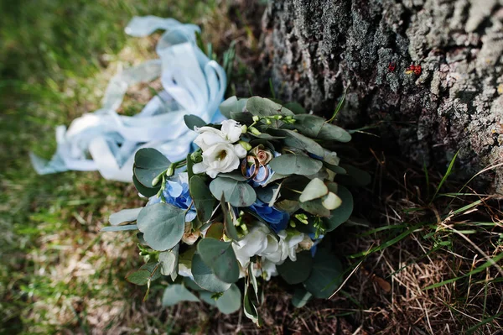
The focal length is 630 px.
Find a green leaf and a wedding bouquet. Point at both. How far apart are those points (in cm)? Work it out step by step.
Green leaf: at (295, 164), depth ≈ 53.2 cm
Wedding bouquet: at (244, 207), depth ≈ 55.0 cm
Gap in the image plane ≈ 5.7 cm
Depth gap = 55.0 - 53.2 = 1.8 cm
Straight-line distance = √(gap in the image plane² + depth gap²) = √(5.7² + 1.8²) = 6.0 cm
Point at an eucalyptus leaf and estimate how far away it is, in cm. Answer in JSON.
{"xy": [162, 225], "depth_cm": 53.9}
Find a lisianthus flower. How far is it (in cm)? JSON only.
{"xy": [267, 245], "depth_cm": 54.2}
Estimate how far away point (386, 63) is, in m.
0.549
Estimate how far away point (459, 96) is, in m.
0.529
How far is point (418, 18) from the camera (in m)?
0.500
